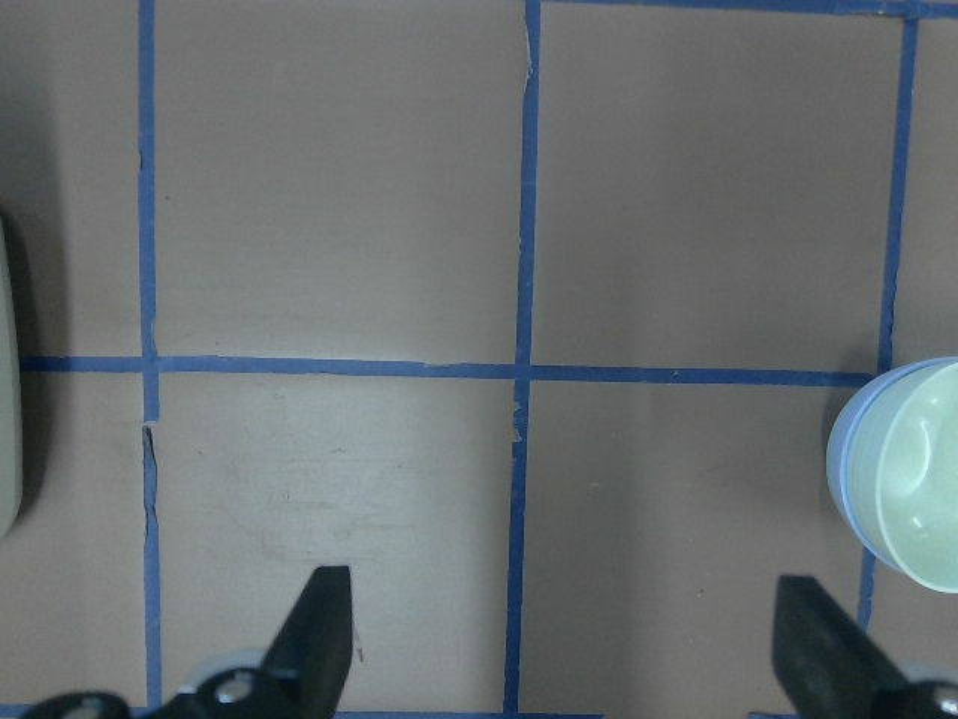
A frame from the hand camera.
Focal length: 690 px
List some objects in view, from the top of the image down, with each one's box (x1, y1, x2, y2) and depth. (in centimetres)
white plastic object: [0, 223, 22, 536]; 42.9 cm
white plastic object: [828, 358, 958, 593]; 44.8 cm

